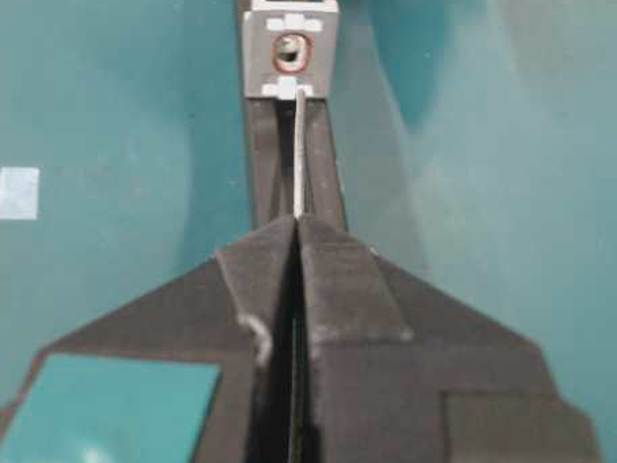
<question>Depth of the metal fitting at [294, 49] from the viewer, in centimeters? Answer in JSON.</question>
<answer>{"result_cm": 20.2}</answer>
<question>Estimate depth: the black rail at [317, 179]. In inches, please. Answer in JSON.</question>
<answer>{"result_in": 7.9}</answer>
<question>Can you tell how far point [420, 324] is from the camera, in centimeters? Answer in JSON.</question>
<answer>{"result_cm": 9.9}</answer>
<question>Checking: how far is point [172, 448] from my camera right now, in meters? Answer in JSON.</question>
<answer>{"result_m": 0.078}</answer>
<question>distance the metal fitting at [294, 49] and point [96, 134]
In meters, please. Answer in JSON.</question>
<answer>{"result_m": 0.077}</answer>
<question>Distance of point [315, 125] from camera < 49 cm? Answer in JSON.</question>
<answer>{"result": true}</answer>
